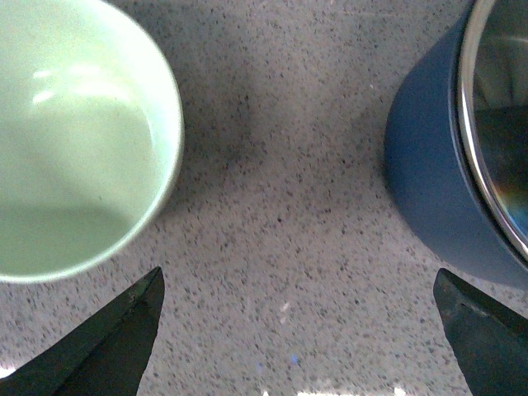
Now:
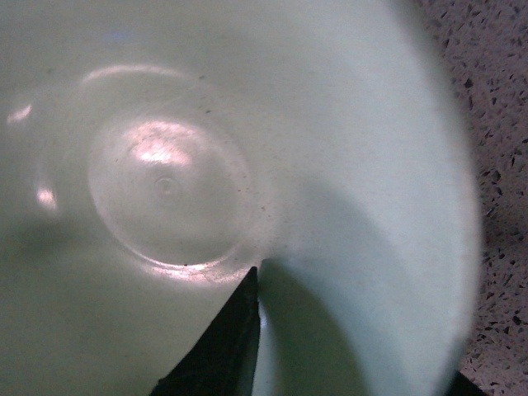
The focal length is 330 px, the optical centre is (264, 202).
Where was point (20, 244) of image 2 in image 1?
out of view
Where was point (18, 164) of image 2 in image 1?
out of view
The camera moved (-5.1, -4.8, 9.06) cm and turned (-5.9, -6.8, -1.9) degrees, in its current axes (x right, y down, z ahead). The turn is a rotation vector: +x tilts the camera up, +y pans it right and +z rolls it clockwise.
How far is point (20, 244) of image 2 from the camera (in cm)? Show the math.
In image 1: out of view, so can't triangulate
Depth by eye: about 11.2 cm
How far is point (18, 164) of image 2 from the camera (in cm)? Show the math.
In image 1: out of view, so can't triangulate
Depth by eye: about 10.8 cm
